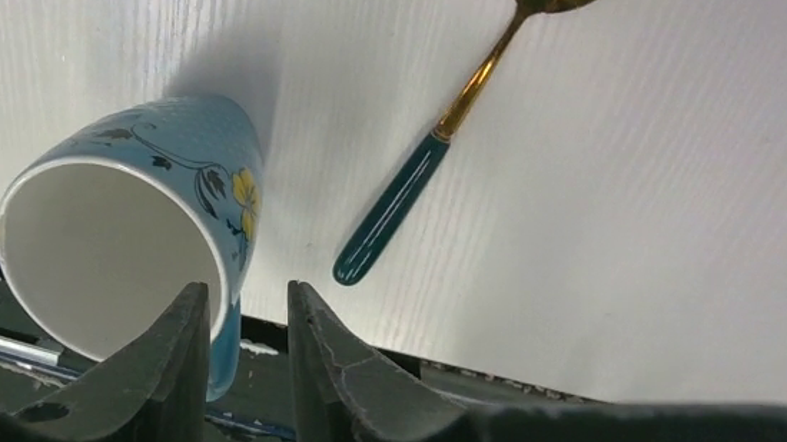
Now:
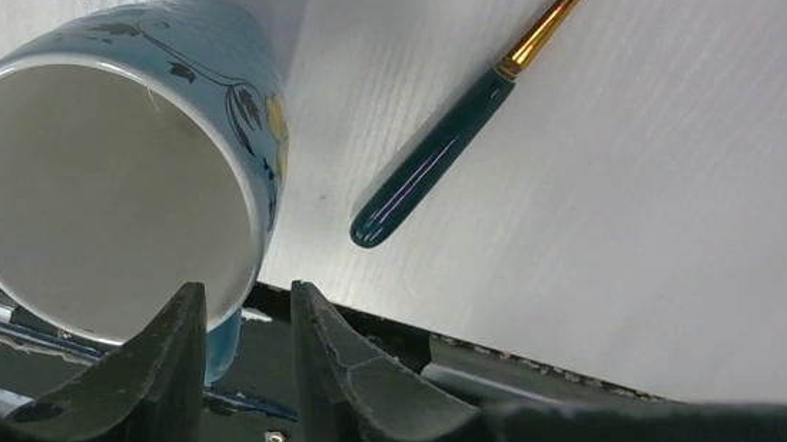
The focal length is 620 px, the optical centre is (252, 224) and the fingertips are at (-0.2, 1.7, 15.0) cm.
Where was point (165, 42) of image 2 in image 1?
[150, 141]
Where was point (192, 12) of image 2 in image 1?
[176, 111]
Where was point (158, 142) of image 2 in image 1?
[149, 214]
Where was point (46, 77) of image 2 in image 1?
[67, 173]
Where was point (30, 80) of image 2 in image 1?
[56, 176]
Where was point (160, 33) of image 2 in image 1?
[148, 134]
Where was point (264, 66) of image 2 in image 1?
[234, 147]
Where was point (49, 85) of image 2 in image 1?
[69, 178]
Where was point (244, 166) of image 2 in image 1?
[210, 228]
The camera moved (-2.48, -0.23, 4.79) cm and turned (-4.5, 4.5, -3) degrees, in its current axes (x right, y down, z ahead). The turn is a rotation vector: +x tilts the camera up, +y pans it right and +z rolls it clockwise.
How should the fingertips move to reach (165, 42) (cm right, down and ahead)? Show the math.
In image 1: (150, 141)
Lens distortion: small
With the camera's turn undone = (150, 141) rotated by (4.5, -4.5, 3) degrees = (103, 82)
Parallax in x = 103 - 165 = -62 px
Pixels from centre = 103 - 252 = -149 px
Depth = (focal length * move right - pixels from centre * move ahead) / parallax = (620 * (-2.48) - (-149) * 4.79) / (-62) = (-1537.6 - (-713.71)) / (-62) = -823.89 / (-62) = 13.3 cm
Right of the camera = (x - centre x) * depth / focal length = (165 - 252) * 13.3 / 620 = -1.9 cm
Down from the camera = (y - centre y) * depth / focal length = (42 - 224) * 13.3 / 620 = -3.9 cm
Offset = (right, down, depth) - fingertips = (-1.9, -3.9, 13.3) - (-0.2, 1.7, 15.0) = (-1.7, -5.6, -1.7) cm
Between the fingers? no
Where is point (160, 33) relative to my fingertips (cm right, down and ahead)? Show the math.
In image 1: (148, 134)
Lens distortion: small
With the camera's turn undone = (148, 134) rotated by (4.5, -4.5, 3) degrees = (102, 75)
Parallax in x = 102 - 160 = -58 px
Pixels from centre = 102 - 252 = -150 px
Depth = (focal length * move right - pixels from centre * move ahead) / parallax = (620 * (-2.48) - (-150) * 4.79) / (-58) = (-1537.6 - (-718.5)) / (-58) = -819.1 / (-58) = 14.1 cm
Right of the camera = (x - centre x) * depth / focal length = (160 - 252) * 14.1 / 620 = -2.1 cm
Down from the camera = (y - centre y) * depth / focal length = (33 - 224) * 14.1 / 620 = -4.3 cm
Offset = (right, down, depth) - fingertips = (-2.1, -4.3, 14.1) - (-0.2, 1.7, 15.0) = (-1.9, -6.0, -0.9) cm
Between the fingers? no
